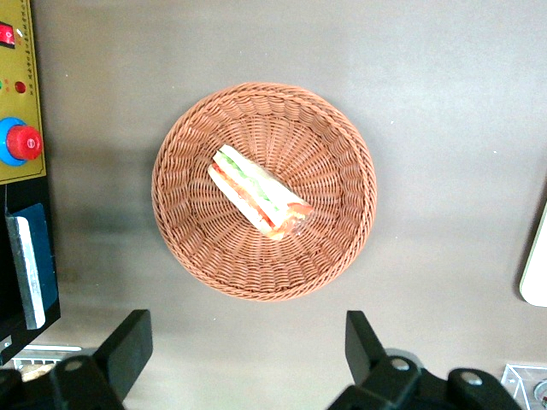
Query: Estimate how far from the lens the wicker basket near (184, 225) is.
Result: 474 mm
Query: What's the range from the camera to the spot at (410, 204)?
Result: 483 mm
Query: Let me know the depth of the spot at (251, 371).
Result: 580 mm
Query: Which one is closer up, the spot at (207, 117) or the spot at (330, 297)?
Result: the spot at (207, 117)
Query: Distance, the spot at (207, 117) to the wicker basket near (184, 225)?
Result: 157 mm
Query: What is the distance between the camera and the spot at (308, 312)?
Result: 541 mm
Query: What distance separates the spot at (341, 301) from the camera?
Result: 533 mm
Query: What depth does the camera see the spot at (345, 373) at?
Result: 573 mm
